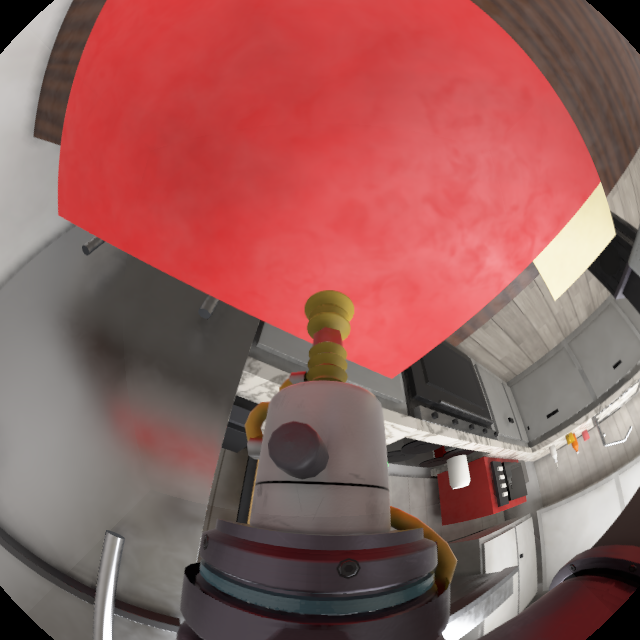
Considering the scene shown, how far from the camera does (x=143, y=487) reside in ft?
1.102

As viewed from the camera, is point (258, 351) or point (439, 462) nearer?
point (258, 351)

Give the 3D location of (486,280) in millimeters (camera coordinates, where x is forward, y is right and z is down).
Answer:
(230, 182, -43)

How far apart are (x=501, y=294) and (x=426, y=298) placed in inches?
14.42

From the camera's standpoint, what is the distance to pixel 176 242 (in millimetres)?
224

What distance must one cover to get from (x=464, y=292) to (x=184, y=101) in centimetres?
33.1

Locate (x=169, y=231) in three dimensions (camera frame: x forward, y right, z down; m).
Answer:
(0.215, -0.155, -0.091)

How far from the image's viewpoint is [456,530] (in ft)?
4.684

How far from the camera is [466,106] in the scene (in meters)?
0.122

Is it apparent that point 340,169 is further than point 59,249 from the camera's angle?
No

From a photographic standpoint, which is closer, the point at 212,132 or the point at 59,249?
the point at 212,132

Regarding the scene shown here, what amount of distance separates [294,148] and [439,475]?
7.246 ft

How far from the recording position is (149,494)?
1.095 feet

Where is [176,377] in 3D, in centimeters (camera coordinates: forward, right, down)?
(53.7, -35.3, 14.2)

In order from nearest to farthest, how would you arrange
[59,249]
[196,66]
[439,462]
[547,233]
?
[196,66] < [547,233] < [59,249] < [439,462]

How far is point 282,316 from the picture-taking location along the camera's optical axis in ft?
0.935

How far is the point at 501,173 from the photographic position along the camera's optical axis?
153 mm

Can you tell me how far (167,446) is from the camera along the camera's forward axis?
424 mm

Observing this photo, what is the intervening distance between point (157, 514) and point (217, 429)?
253 mm

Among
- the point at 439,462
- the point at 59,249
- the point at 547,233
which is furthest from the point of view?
the point at 439,462

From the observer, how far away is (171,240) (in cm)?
22.2

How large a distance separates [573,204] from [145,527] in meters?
0.820

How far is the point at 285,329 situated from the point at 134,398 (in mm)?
438
